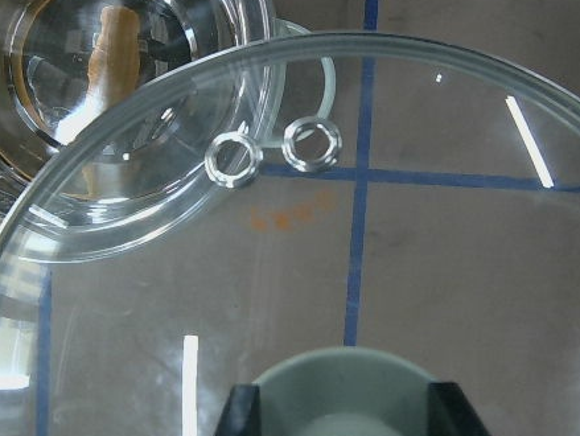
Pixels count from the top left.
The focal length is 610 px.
Question: Depth to the spot at [420, 23], please. No need to be exact.
Answer: 0.46 meters

Question: The spot at [543, 251] or the spot at [329, 385]: which one is nearer the camera?
Answer: the spot at [329, 385]

Question: What's the depth of the spot at [3, 262] in this frame? No need to be exact.
Answer: 0.17 meters

Question: Please report the distance between the lens and the spot at [300, 135]. No need to be exact.
Answer: 0.23 meters

Question: What's the depth to the spot at [410, 231]? No need to be exact.
Answer: 0.44 meters

